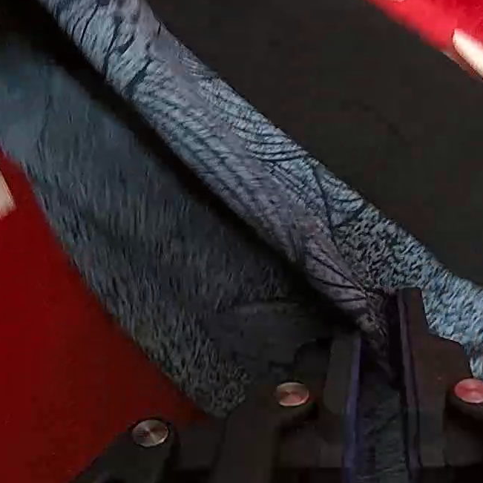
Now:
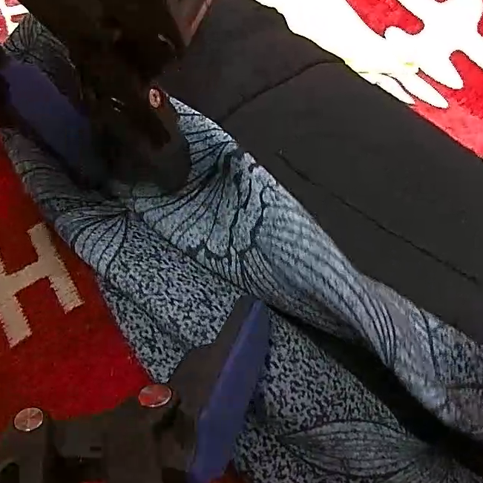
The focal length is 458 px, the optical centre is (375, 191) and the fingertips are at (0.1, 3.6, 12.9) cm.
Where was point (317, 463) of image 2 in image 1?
[236, 347]
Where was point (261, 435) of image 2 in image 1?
[181, 321]
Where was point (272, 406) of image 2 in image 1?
[189, 286]
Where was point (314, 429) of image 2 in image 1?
[231, 310]
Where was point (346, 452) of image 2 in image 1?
[263, 336]
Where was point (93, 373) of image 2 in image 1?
[27, 275]
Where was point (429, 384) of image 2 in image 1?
[347, 283]
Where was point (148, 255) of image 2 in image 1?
[65, 137]
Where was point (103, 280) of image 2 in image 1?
[31, 175]
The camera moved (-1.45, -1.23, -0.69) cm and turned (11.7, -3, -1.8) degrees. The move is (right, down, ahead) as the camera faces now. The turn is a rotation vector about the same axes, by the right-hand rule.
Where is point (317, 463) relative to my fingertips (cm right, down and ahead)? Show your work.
Match in image 1: (236, 347)
Lens distortion: large, but it has little effect on this depth
Corrected for the turn = (236, 347) rotated by (-11.7, 3, 1.8) degrees = (243, 453)
Parallax in x = 243 - 317 = -74 px
Pixels from centre = 243 - 375 = -132 px
Depth = (focal length * move right - pixels from centre * move ahead) / parallax = (458 * (-1.45) - (-132) * (-0.69)) / (-74) = (-664.1 - 91.08) / (-74) = -755.18 / (-74) = 10.2 cm
Right of the camera ≈ -1.5 cm
Down from the camera ≈ 7.0 cm
Offset = (right, down, depth) - fingertips = (-1.5, 7.0, 10.2) - (0.1, 3.6, 12.9) = (-1.6, 3.4, -2.7) cm
Between the fingers? no
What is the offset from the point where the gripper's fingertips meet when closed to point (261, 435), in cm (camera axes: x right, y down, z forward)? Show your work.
Match in image 1: (181, 321)
Lens distortion: large, but it has little effect on this depth
Corrected for the turn = (181, 321) rotated by (-11.7, 3, 1.8) degrees = (188, 419)
Parallax in x = 188 - 261 = -73 px
Pixels from centre = 188 - 375 = -187 px
Depth = (focal length * move right - pixels from centre * move ahead) / parallax = (458 * (-1.45) - (-187) * (-0.69)) / (-73) = (-664.1 - 129.03) / (-73) = -793.13 / (-73) = 10.9 cm
Right of the camera ≈ -3.1 cm
Down from the camera ≈ 6.7 cm
Offset = (right, down, depth) - fingertips = (-3.1, 6.7, 10.9) - (0.1, 3.6, 12.9) = (-3.2, 3.1, -2.0) cm
Between the fingers? no
